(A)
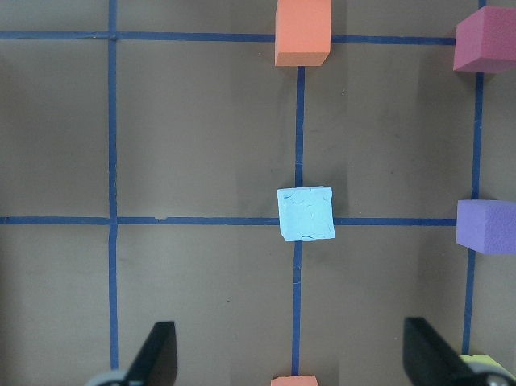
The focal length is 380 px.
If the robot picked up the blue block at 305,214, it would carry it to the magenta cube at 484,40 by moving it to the right in the frame.
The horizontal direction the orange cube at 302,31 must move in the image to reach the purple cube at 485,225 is right.
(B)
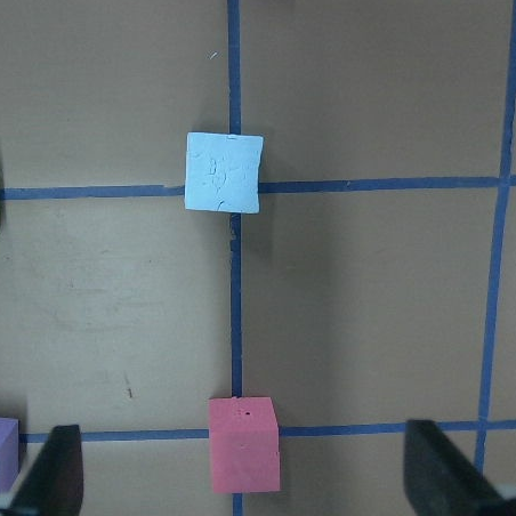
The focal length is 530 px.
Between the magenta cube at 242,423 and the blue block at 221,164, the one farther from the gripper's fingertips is the magenta cube.
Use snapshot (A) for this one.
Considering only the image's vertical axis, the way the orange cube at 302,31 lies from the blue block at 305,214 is up.
